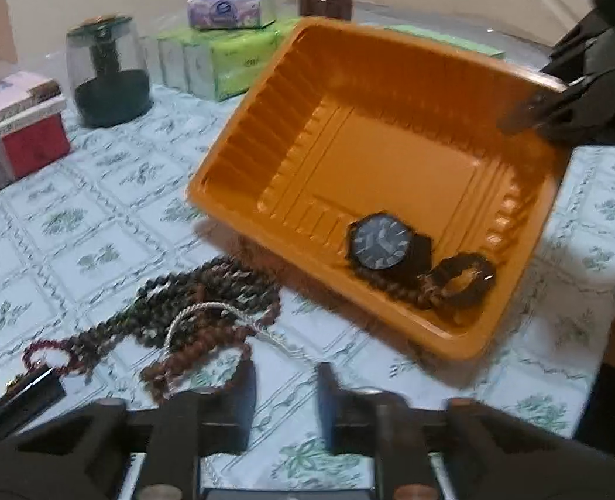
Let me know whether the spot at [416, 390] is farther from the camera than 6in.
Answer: Yes
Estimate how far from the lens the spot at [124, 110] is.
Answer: Approximately 56.6cm
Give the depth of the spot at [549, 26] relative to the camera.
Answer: Approximately 108.1cm
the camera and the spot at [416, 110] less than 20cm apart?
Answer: No
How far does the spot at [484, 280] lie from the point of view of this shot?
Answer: Approximately 24.8cm
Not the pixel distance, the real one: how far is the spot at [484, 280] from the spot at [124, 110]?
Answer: Approximately 53.4cm
